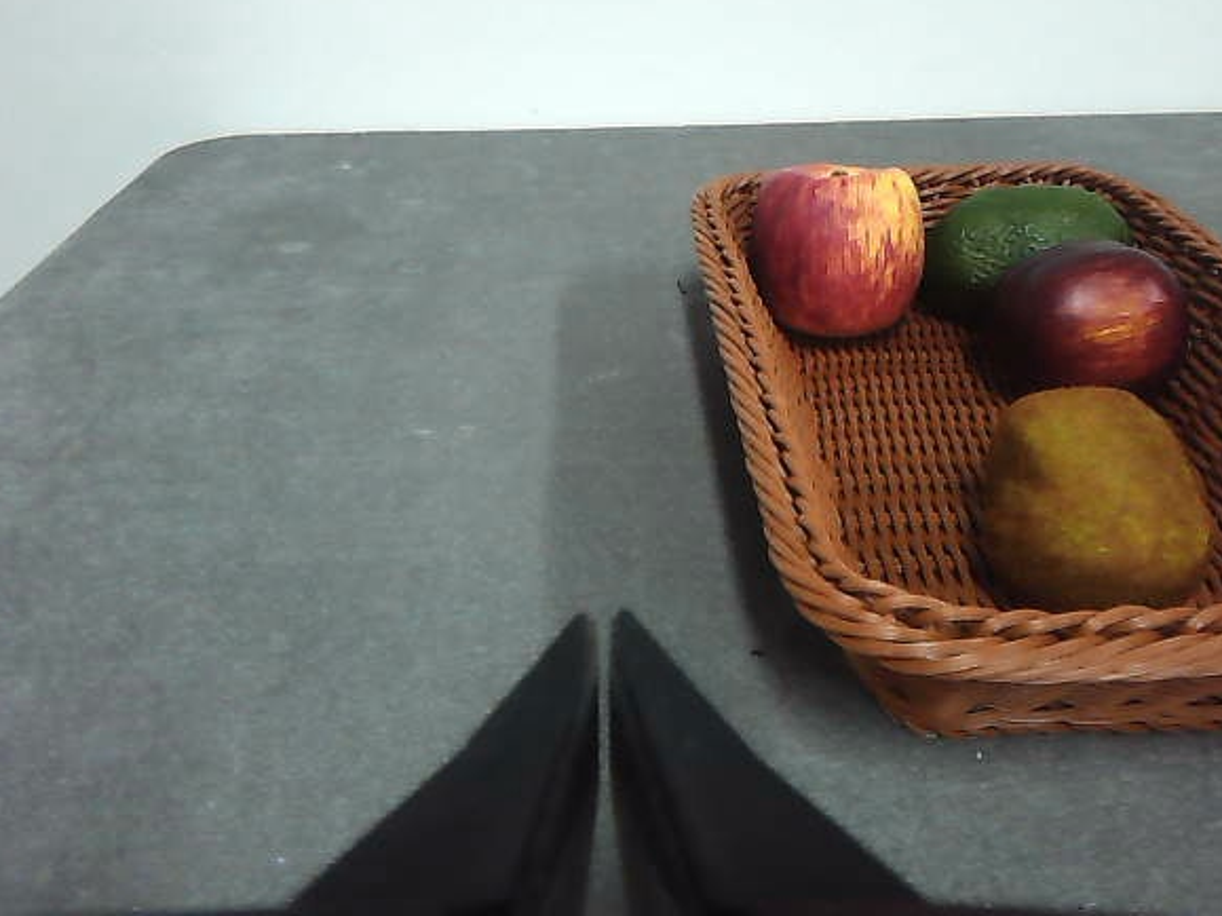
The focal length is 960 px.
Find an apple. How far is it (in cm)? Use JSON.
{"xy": [836, 247], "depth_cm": 37.0}
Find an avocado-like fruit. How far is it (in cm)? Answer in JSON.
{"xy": [1018, 235], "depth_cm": 38.4}
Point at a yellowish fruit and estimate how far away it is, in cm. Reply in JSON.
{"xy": [1092, 494], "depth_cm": 25.0}
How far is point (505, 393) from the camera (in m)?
0.401
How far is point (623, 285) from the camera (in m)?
0.484
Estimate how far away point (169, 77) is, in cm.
67.6
